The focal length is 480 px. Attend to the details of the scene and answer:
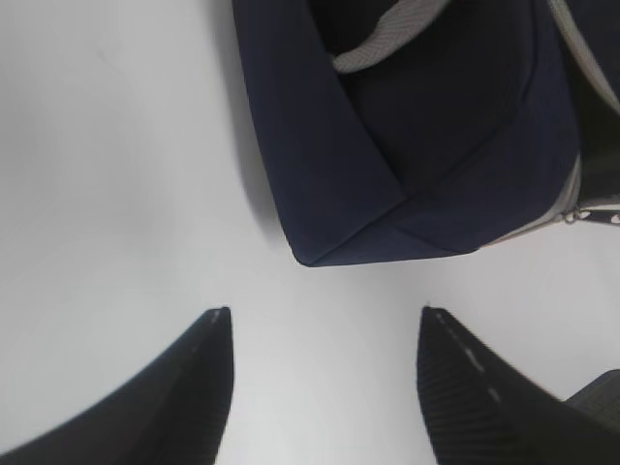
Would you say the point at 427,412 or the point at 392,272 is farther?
the point at 392,272

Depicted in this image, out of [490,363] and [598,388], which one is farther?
[598,388]

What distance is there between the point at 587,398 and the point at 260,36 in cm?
39.8

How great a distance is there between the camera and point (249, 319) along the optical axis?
331 mm

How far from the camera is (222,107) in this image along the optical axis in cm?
33.3

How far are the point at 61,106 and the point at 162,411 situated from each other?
11.08 inches

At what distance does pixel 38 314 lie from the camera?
11.43 inches

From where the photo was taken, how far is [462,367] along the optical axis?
0.292ft

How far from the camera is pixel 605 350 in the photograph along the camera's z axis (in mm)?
430

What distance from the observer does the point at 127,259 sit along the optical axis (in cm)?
30.8

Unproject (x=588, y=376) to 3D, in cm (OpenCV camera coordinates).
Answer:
(24.5, 14.0, 42.3)

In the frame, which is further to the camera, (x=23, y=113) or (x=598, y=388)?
(x=598, y=388)

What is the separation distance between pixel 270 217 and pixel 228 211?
31mm

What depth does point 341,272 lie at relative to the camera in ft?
1.16

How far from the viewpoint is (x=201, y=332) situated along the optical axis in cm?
10.2

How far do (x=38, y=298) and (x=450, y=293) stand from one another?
29.3cm

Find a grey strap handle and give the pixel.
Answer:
[379,44]

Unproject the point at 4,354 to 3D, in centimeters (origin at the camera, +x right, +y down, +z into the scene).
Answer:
(-18.0, 8.1, 28.3)
